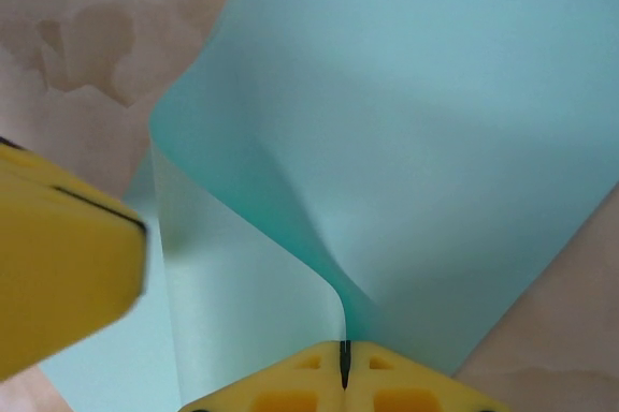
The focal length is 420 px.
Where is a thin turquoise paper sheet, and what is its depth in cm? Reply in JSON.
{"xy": [400, 120], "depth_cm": 9.1}
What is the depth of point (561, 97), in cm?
7.9
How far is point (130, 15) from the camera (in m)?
0.118
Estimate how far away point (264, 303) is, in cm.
10.4
